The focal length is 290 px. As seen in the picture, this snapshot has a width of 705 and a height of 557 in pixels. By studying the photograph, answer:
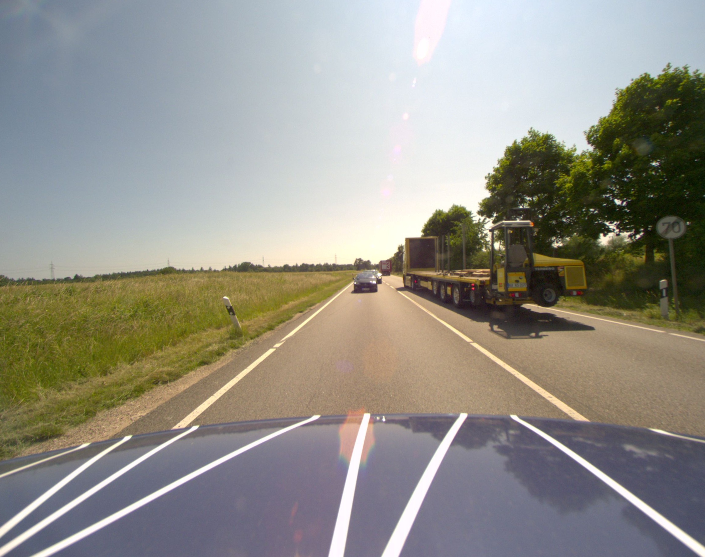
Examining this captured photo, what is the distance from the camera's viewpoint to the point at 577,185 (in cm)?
1390

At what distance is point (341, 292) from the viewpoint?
824 inches

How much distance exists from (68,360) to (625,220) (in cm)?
1900

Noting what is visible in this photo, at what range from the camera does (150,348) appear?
6.69m

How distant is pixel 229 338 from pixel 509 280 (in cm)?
747

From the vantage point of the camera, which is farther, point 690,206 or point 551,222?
point 690,206

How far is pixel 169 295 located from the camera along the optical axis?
11.4 m

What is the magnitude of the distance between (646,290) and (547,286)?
9.65 m

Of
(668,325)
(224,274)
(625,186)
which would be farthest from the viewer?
(224,274)

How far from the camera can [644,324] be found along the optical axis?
693cm

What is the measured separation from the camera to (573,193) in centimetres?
1372

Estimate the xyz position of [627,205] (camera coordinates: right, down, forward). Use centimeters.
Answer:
(1265, -334, 1233)

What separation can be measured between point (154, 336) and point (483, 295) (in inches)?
348

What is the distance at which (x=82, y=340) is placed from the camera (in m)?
6.95

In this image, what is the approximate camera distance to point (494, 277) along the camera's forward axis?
28.8 feet

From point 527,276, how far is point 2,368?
992 cm

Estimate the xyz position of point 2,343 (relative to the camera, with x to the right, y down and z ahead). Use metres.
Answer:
(-6.88, 1.27, 6.09)

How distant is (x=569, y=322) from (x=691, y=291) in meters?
6.15

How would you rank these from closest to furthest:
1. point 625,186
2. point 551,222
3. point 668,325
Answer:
point 551,222 < point 668,325 < point 625,186

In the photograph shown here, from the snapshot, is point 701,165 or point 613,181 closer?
point 701,165

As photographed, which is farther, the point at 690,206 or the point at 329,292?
the point at 329,292

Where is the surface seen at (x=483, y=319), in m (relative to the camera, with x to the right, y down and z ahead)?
(4.09, 1.27, 8.67)

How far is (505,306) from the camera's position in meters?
6.87
